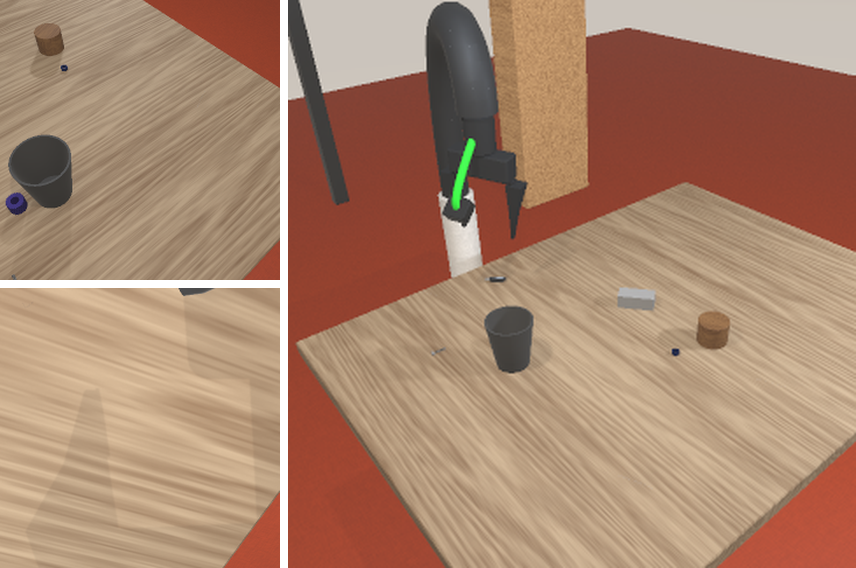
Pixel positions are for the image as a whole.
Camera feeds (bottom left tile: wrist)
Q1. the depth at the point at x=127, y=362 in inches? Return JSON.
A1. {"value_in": 10.0}

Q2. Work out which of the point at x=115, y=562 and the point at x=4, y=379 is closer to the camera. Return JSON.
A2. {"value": "point at x=4, y=379"}

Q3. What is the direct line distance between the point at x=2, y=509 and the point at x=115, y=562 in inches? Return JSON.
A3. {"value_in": 2.6}

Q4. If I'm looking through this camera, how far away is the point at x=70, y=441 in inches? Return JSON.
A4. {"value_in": 11.1}

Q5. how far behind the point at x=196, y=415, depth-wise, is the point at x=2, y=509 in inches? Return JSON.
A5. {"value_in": 1.7}

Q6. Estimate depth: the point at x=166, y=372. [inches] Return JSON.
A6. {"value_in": 10.1}

